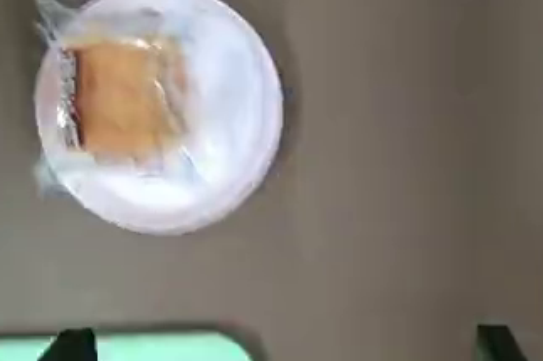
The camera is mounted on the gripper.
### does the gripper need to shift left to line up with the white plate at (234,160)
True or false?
True

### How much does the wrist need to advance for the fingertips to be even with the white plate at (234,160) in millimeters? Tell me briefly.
Approximately 338 millimetres.

